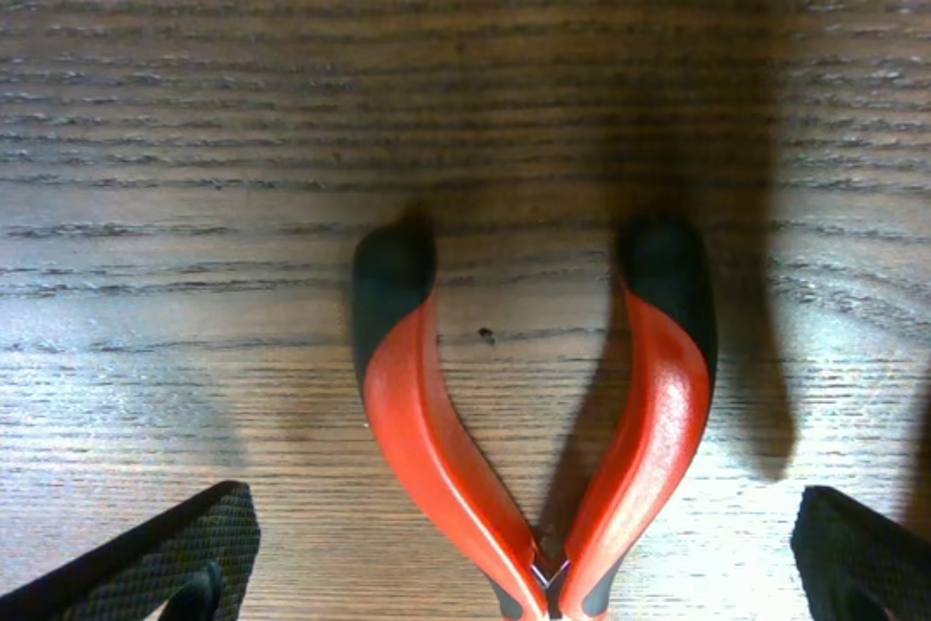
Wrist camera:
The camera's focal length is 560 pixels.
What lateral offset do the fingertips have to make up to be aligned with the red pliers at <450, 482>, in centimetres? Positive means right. -1.1
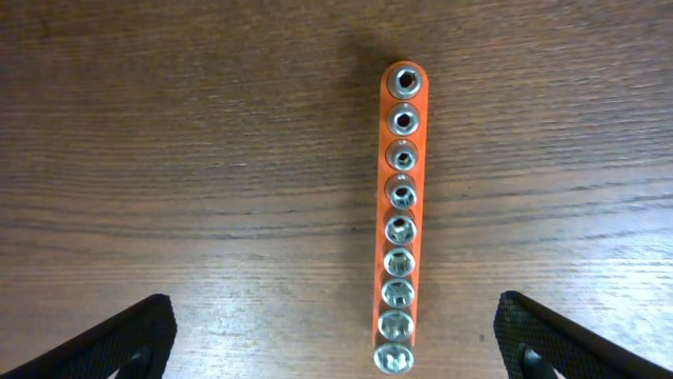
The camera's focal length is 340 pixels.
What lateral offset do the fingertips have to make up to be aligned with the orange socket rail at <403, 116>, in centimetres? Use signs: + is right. 2.3
